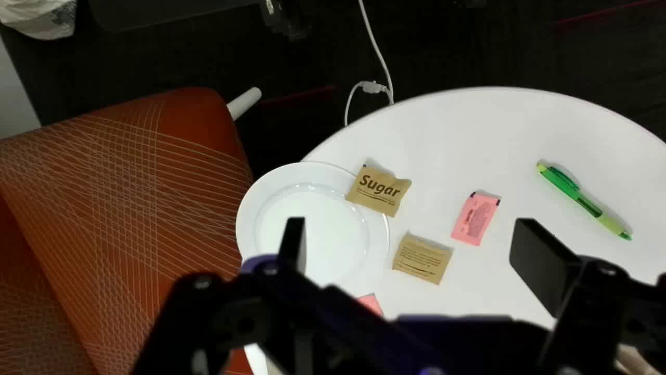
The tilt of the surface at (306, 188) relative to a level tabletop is 3 deg.
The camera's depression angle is 72 deg.
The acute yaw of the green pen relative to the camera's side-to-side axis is 37 deg.
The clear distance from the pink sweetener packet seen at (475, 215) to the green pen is 5 cm.
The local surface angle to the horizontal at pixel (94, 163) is 6 deg.
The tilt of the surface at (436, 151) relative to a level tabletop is 0 deg.
